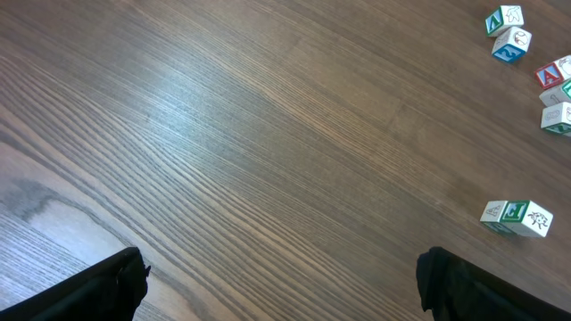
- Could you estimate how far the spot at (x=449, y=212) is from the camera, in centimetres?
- 36.6 centimetres
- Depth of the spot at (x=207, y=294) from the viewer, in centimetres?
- 32.1 centimetres
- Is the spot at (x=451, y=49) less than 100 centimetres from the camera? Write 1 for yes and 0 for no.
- 1
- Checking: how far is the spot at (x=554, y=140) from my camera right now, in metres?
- 0.400 metres
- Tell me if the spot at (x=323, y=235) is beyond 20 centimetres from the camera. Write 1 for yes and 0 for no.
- 1
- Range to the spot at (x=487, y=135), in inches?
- 15.4 inches
